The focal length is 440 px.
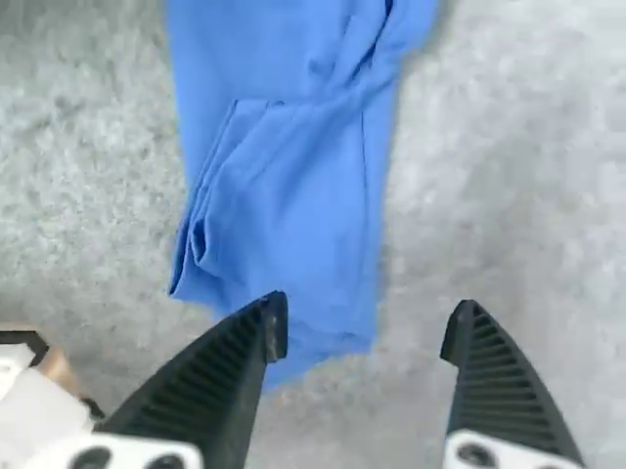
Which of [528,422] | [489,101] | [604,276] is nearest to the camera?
[528,422]

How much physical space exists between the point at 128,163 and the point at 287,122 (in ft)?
0.269

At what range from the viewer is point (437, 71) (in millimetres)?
228

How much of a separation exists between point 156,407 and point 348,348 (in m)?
0.201

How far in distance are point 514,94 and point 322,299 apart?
0.155m

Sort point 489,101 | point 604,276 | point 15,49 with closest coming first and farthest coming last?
point 15,49 < point 489,101 < point 604,276

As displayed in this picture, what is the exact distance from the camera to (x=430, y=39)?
22.3 cm

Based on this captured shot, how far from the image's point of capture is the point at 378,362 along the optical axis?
282 millimetres

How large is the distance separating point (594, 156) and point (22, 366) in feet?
1.116

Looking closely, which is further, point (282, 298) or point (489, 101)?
point (489, 101)

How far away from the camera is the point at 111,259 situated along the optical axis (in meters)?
0.236

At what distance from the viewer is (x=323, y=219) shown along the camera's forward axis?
24.5cm

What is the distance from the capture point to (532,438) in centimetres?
7.9

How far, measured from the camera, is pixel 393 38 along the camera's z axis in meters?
0.219

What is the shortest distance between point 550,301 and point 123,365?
0.266 meters

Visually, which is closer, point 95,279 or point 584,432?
point 95,279

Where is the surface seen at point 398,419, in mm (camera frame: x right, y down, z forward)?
(52, 125, 300)

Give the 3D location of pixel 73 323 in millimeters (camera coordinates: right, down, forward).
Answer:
(-137, 49, 245)

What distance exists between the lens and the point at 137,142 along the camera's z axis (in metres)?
0.219

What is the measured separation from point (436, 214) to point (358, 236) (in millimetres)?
47

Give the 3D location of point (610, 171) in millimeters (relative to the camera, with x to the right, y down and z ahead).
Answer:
(171, -38, 261)

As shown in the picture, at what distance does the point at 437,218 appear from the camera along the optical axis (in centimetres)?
25.5

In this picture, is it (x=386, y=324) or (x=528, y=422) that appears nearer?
(x=528, y=422)
